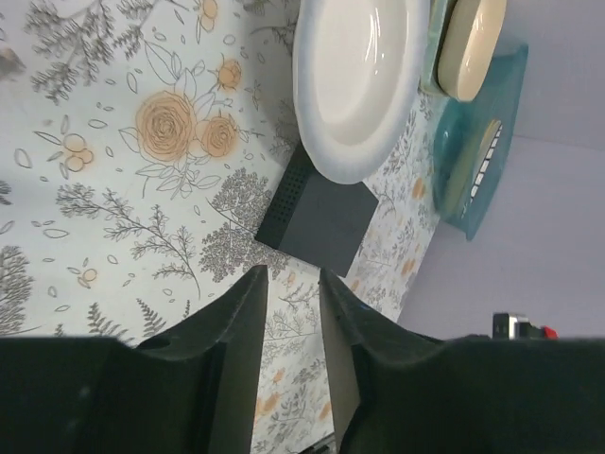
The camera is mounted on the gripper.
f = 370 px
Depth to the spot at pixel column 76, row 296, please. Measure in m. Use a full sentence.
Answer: The depth of the spot at pixel column 76, row 296 is 0.20m.
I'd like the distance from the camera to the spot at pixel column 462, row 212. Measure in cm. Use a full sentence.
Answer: The z-distance from the camera to the spot at pixel column 462, row 212 is 71cm.
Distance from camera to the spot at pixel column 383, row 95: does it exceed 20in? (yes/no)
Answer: No
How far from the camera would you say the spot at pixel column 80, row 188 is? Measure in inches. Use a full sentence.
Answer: Seen from the camera, the spot at pixel column 80, row 188 lies at a depth of 7in.
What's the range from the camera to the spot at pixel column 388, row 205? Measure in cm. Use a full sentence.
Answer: The range from the camera to the spot at pixel column 388, row 205 is 54cm.
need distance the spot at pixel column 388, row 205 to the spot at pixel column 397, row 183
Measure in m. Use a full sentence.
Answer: The vector from the spot at pixel column 388, row 205 to the spot at pixel column 397, row 183 has a length of 0.03m.
